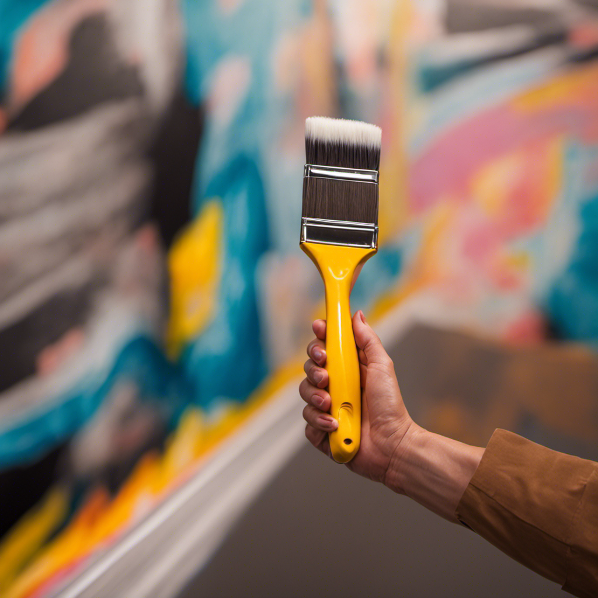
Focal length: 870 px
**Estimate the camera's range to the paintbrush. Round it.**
~57 cm.

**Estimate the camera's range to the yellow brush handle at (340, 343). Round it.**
~54 cm.

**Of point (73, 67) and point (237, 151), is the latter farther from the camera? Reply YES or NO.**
YES.

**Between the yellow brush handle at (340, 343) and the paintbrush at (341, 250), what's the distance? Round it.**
~6 cm.

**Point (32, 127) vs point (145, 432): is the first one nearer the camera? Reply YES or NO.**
YES.

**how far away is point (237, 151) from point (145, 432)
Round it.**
~24 cm.

